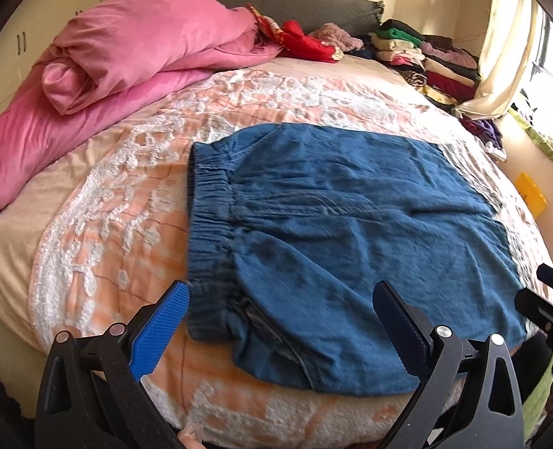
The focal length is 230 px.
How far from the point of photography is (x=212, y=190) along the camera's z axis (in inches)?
8.30

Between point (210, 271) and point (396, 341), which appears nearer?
point (396, 341)

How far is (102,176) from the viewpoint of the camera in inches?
9.55

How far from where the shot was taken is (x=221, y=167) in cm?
23.4

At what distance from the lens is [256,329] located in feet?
0.460

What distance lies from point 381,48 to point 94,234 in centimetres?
200.2

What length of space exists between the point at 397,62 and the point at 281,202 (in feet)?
5.673

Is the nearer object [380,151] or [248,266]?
[248,266]

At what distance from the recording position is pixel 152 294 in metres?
0.160

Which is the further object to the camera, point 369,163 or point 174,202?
point 369,163

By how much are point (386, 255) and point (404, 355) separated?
0.137m

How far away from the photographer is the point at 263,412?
0.422 feet

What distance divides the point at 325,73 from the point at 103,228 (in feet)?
2.668

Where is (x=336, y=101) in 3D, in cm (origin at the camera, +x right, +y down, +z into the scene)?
(14.1, -28.8, 45.7)

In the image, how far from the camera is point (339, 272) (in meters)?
0.178

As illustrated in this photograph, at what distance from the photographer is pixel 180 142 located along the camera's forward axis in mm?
286

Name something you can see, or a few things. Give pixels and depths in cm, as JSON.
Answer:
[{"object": "bed", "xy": [108, 223], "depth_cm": 18.9}, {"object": "blue pants", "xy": [334, 237], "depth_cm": 19.1}]

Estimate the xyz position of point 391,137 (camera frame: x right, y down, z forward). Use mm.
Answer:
(206, -157, 344)
